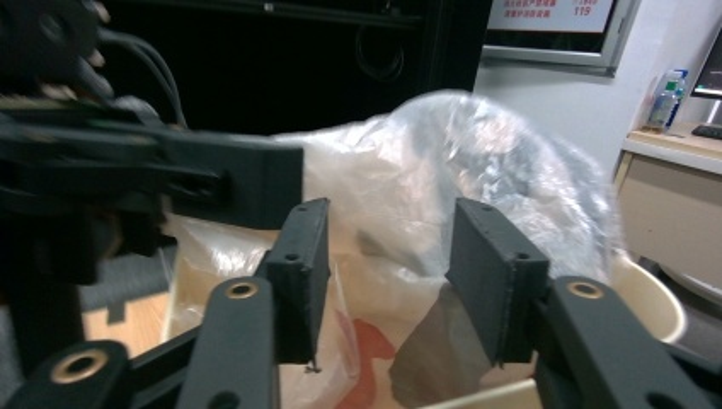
Which is nearest the camera out of pixel (x=120, y=79) and pixel (x=411, y=23)?

Pixel (x=120, y=79)

Which is nearest the camera out of pixel (x=150, y=195) and pixel (x=331, y=84)?

Pixel (x=150, y=195)

Which is nearest the camera out of pixel (x=261, y=225) and pixel (x=63, y=123)?

Pixel (x=261, y=225)

Is the gap between the camera and pixel (x=394, y=58) smaller than 230cm?

Yep

Estimate the distance that separates pixel (x=261, y=225) and pixel (x=150, y=195). (in cm)

3.4cm

